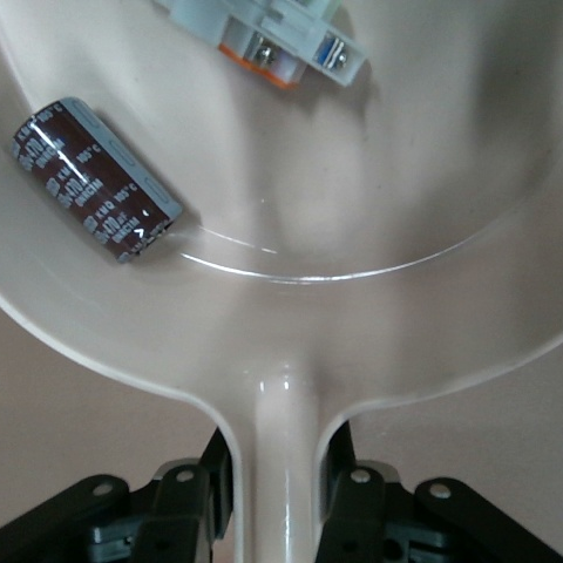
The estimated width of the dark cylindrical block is 28 mm.
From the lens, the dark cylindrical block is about 149 mm away.
